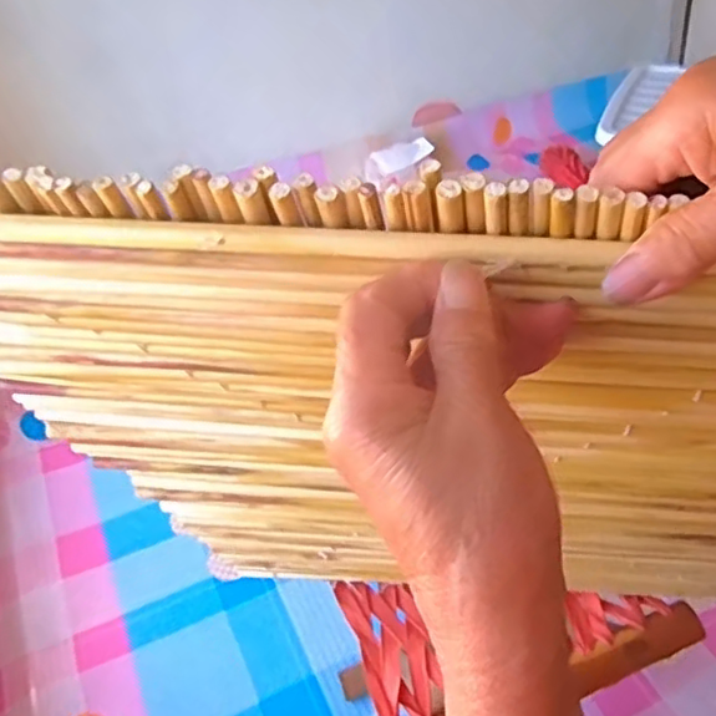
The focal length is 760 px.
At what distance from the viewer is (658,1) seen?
5.430 ft

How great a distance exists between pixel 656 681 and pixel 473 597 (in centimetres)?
71.9

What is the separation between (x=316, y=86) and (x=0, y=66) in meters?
0.587

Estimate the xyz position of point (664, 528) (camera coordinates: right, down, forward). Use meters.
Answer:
(0.190, 0.106, 0.445)

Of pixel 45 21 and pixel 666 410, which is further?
pixel 45 21

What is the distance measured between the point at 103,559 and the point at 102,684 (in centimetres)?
16.4

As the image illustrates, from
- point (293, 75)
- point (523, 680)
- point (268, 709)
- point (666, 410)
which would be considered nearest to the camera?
point (523, 680)

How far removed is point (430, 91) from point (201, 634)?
50.75 inches

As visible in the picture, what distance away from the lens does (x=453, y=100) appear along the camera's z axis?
1.752 meters

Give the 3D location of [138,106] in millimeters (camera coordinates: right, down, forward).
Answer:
(-413, -490, 1593)

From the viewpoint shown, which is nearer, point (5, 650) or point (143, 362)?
point (143, 362)

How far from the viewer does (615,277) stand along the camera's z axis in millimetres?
233

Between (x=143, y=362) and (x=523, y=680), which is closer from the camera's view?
(x=523, y=680)

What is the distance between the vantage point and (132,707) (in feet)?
2.900

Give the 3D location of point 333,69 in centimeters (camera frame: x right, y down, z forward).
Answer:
(-4.2, -62.1, 169.1)

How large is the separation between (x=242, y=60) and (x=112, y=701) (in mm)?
1238

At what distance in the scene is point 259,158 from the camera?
1.712 meters

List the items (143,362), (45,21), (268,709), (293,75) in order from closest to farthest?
(143,362), (268,709), (45,21), (293,75)

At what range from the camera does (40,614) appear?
0.983 m

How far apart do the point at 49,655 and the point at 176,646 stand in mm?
146

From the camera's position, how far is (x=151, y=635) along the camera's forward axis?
0.944 metres

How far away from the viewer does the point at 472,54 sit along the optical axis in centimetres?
172.2

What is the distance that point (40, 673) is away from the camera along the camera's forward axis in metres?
0.932
